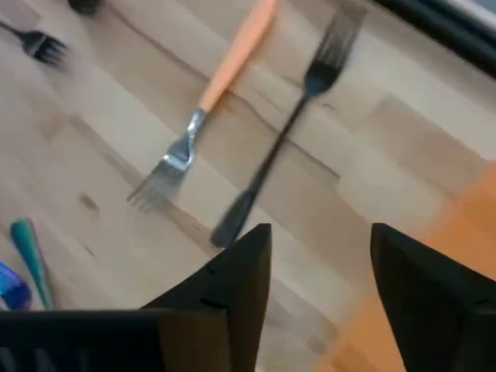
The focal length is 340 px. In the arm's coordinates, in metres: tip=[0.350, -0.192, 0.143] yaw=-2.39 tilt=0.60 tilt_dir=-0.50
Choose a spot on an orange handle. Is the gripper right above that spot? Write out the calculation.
Orange handle: pixel (255, 25)
Where the gripper would land: (352, 247)
Offset right in the picture ~ -0.070 m
Offset up in the picture ~ 0.178 m
Picture right, in the arm's axes = (cos(yaw), sin(yaw)) = (cos(-2.39), sin(-2.39)) = (-0.731, -0.683)
Picture up, in the arm's axes = (-sin(yaw), cos(yaw)) = (0.683, -0.731)
Move = offset right * picture right + offset up * picture up = -0.070 * (-0.731, -0.683) + 0.178 * (0.683, -0.731) = (0.173, -0.082) m
Goal = tip + move = (0.350, -0.192) + (0.173, -0.082) = (0.523, -0.274) m
Distance to move = sqrt(0.173**2 + (-0.082)**2) = 0.191 m
Lined up (within 0.02 m)? 0.191 >= 0.02, so no
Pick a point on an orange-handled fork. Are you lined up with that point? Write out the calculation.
Orange-handled fork: pixel (164, 179)
Where the gripper would land: (352, 247)
Offset right in the picture ~ -0.150 m
Offset up in the picture ~ 0.056 m
Picture right, in the arm's axes = (cos(yaw), sin(yaw)) = (cos(-2.39), sin(-2.39)) = (-0.731, -0.683)
Picture up, in the arm's axes = (-sin(yaw), cos(yaw)) = (0.683, -0.731)
Move = offset right * picture right + offset up * picture up = -0.150 * (-0.731, -0.683) + 0.056 * (0.683, -0.731) = (0.148, 0.062) m
Goal = tip + move = (0.350, -0.192) + (0.148, 0.062) = (0.498, -0.130) m
Distance to move = sqrt(0.148**2 + 0.062**2) = 0.160 m
Lined up (within 0.02 m)? 0.160 >= 0.02, so no
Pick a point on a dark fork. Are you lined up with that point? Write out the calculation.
Dark fork: pixel (332, 56)
Where the gripper would land: (352, 247)
Offset right in the picture ~ -0.010 m
Offset up in the picture ~ 0.150 m
Picture right, in the arm's axes = (cos(yaw), sin(yaw)) = (cos(-2.39), sin(-2.39)) = (-0.731, -0.683)
Picture up, in the arm's axes = (-sin(yaw), cos(yaw)) = (0.683, -0.731)
Move = offset right * picture right + offset up * picture up = -0.010 * (-0.731, -0.683) + 0.150 * (0.683, -0.731) = (0.110, -0.103) m
Goal = tip + move = (0.350, -0.192) + (0.110, -0.103) = (0.460, -0.295) m
Distance to move = sqrt(0.110**2 + (-0.103)**2) = 0.151 m
Lined up (within 0.02 m)? 0.151 >= 0.02, so no
